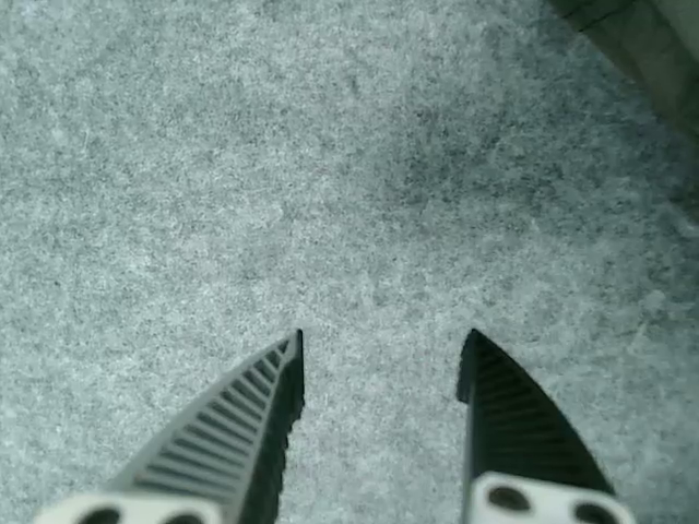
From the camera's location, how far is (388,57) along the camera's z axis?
0.526ft

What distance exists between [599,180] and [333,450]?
0.469ft

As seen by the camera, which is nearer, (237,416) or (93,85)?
(237,416)

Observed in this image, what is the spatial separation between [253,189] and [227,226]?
1.7 cm

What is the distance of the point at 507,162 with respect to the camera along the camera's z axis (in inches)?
6.69

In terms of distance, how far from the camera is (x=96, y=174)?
17.4 cm

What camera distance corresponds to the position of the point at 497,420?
92 mm

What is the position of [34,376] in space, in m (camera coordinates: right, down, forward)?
(-0.121, 0.047, 0.199)

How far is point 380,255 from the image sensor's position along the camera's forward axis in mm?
180

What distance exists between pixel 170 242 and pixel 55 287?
48 millimetres

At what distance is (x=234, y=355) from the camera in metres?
0.194

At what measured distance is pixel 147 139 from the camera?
171mm

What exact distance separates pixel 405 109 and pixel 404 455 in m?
0.135

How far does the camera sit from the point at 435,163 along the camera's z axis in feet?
0.559

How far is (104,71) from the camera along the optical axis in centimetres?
16.1

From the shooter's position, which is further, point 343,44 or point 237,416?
point 343,44

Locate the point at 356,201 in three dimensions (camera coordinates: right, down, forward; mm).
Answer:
(7, -20, 174)

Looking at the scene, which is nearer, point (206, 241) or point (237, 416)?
point (237, 416)

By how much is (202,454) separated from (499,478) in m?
0.048

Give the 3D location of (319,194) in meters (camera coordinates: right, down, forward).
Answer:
(-0.006, -0.023, 0.174)
